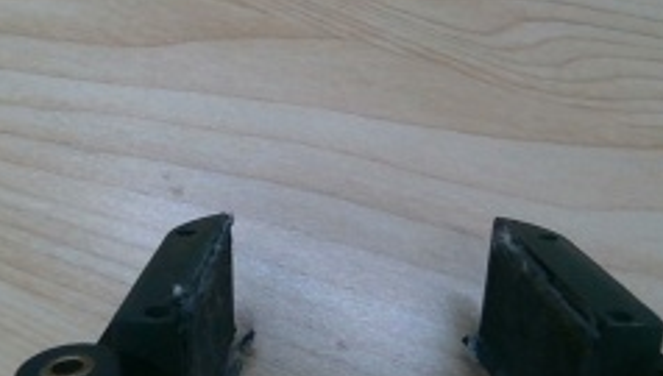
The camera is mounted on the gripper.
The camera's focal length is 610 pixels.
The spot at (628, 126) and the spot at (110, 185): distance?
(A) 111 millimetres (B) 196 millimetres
A
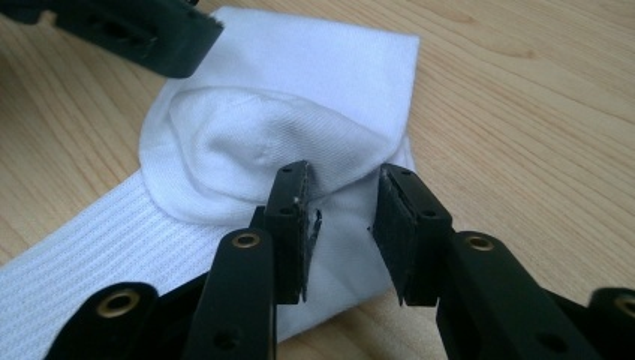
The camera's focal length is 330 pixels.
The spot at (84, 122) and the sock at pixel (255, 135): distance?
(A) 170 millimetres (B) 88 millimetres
B
